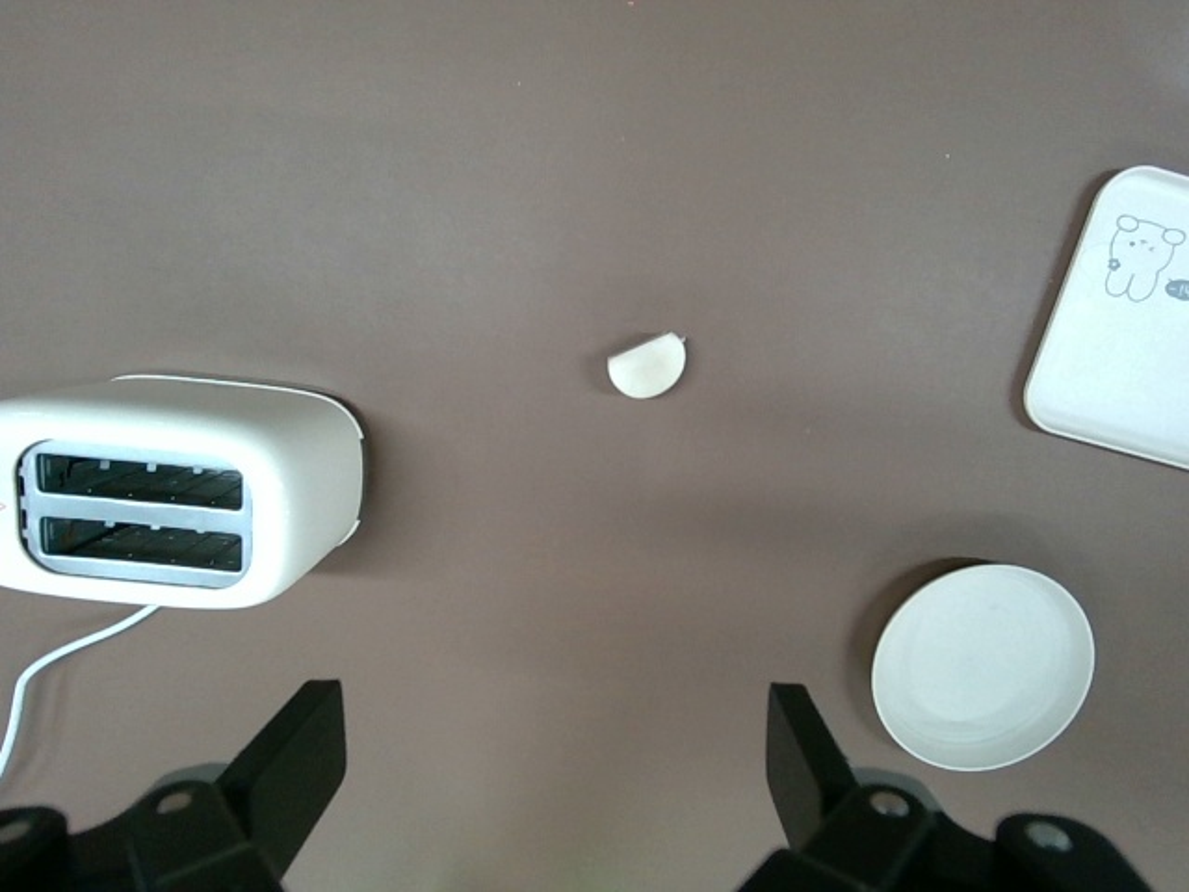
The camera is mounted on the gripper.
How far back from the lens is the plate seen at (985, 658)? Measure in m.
0.656 meters from the camera.
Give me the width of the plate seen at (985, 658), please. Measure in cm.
20.0 centimeters, roughly.
